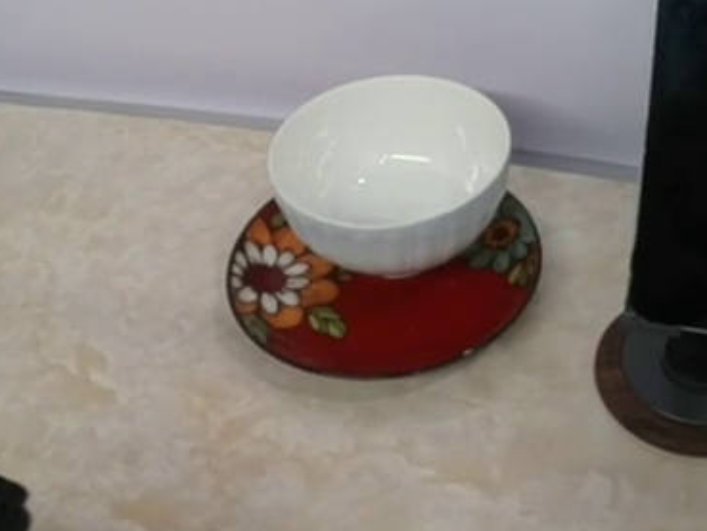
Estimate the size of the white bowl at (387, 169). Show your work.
Real span ≈ 11.2 cm
Opposite edges: (271, 175), (506, 175)
Span in the image = 506 - 271 = 235 px
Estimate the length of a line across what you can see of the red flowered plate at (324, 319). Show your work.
Real span ≈ 15.3 cm
Opposite edges: (229, 292), (535, 282)
Span in the image = sqrt((535 - 229)^2 + (292 - 282)^2) = 306 px
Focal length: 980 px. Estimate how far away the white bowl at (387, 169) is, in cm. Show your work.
Distance = focal length * real span / span in the image = 980 * 11.2 / 235 = 46.7 cm
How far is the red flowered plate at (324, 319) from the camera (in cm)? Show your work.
Distance = focal length * real span / span in the image = 980 * 15.3 / 306 = 49.0 cm
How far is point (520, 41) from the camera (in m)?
0.521
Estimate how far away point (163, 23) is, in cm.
62.1
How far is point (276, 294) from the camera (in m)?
0.502
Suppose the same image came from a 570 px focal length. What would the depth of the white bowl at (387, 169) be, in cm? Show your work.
Distance = focal length * real span / span in the image = 570 * 11.2 / 235 = 27.2 cm
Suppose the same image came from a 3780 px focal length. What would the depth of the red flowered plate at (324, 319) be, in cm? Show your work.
Distance = focal length * real span / span in the image = 3780 * 15.3 / 306 = 189.0 cm
